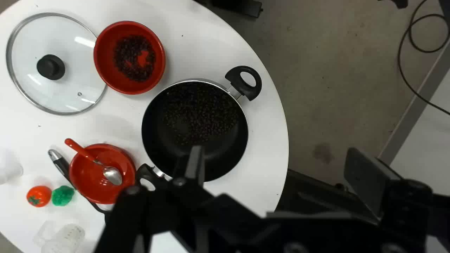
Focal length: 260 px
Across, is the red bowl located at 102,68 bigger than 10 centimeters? yes
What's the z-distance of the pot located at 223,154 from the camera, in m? about 0.670 meters
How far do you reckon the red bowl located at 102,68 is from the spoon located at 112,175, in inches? about 11.0 inches
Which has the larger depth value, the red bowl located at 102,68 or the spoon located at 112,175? the spoon
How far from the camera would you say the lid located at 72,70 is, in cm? about 63.6 centimeters
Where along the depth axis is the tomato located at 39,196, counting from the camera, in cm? about 68.3 centimeters
